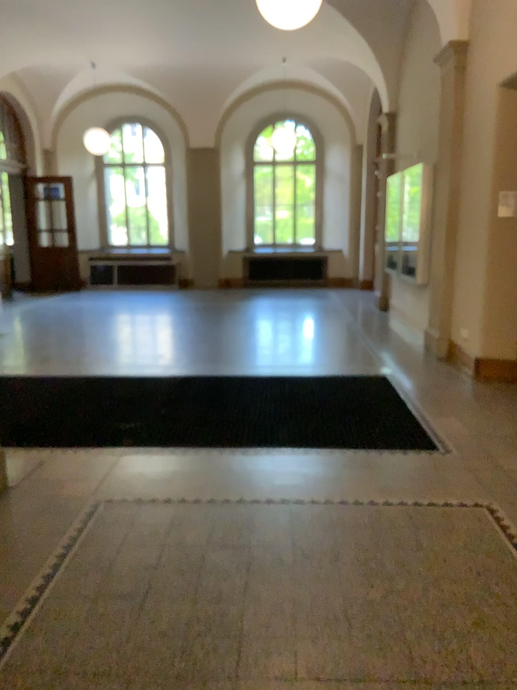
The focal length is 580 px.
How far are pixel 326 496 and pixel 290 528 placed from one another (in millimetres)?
404

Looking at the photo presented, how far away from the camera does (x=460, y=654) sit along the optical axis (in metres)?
2.02

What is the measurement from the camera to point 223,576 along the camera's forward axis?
2.48 meters

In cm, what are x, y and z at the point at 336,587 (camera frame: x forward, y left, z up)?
(240, -33, -103)

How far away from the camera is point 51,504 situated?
3.14 metres

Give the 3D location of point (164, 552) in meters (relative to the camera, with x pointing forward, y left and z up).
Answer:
(2.67, 0.42, -0.98)

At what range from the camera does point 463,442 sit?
3.96 m

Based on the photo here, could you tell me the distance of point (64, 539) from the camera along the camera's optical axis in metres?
2.79

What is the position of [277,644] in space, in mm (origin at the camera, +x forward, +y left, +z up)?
(2088, -71, -1094)

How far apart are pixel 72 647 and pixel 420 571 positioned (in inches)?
55.9

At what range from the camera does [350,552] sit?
8.71 ft

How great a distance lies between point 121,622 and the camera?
220 centimetres

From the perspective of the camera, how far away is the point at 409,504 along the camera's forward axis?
310 centimetres

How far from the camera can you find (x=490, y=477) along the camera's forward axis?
3422 millimetres

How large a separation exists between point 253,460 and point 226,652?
167cm
